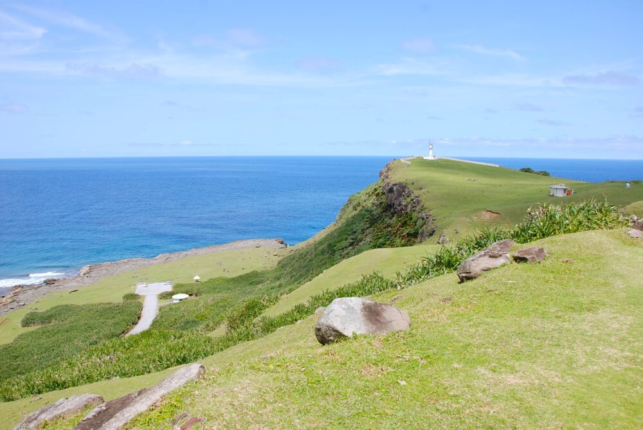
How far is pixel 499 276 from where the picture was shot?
623 inches

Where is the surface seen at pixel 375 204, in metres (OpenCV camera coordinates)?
(6.16, -1.24, 50.94)

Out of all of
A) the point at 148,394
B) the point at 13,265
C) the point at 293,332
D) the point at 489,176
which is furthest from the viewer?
the point at 13,265

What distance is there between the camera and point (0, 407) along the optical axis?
14602mm

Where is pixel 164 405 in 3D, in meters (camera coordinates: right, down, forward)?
(-3.14, 3.81, 9.00)

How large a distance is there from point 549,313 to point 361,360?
590 cm

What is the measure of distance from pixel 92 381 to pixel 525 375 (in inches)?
605

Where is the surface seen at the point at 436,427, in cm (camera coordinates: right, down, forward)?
(206, 380, 802)

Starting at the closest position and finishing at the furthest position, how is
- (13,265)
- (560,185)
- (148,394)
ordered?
(148,394)
(560,185)
(13,265)

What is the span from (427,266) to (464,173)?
120 ft

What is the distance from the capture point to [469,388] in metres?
9.22

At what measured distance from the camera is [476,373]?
980 centimetres

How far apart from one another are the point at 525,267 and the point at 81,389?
16020mm

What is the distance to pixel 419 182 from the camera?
44156 mm

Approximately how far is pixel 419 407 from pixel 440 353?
7.97 feet

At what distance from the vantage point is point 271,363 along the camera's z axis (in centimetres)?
1110

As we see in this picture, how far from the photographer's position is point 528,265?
1623 cm

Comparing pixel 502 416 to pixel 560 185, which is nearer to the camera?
pixel 502 416

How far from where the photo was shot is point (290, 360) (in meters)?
11.1

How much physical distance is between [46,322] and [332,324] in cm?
3769

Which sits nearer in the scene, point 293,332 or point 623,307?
point 623,307

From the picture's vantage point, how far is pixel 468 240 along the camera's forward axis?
71.9ft

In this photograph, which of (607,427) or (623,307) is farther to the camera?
(623,307)
